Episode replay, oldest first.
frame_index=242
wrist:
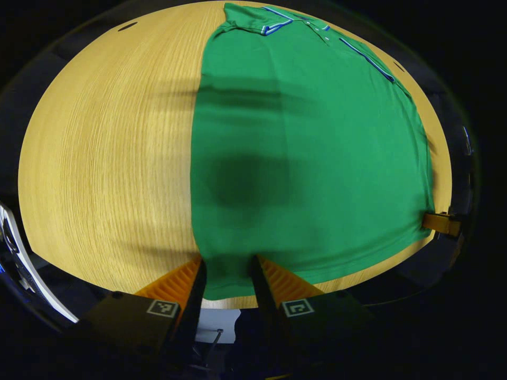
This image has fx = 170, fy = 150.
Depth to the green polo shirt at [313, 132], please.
13.8 centimetres
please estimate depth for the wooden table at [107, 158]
10.9 centimetres
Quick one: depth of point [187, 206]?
12.5 centimetres
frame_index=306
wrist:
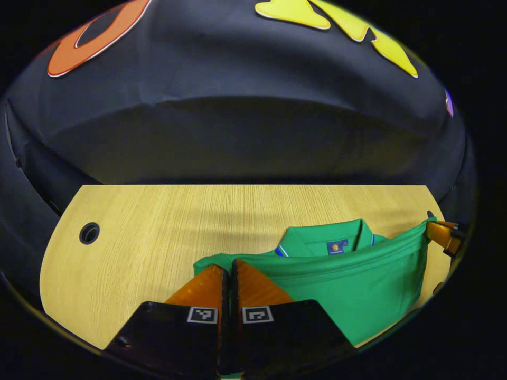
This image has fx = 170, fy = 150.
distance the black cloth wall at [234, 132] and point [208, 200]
13.0 centimetres
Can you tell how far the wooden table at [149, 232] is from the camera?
21.3 centimetres
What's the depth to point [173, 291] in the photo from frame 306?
15.1 centimetres
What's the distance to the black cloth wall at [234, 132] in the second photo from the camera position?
22.7 centimetres
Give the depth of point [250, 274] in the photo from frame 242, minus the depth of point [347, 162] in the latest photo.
-14.7 centimetres
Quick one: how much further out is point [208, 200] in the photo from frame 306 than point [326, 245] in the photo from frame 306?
5.7 centimetres
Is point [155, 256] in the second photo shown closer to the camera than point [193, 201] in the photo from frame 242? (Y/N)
N
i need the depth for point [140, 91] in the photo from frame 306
15.6 centimetres
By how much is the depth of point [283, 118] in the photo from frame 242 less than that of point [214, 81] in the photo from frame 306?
3.6 centimetres
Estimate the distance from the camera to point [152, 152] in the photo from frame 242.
11.8 centimetres
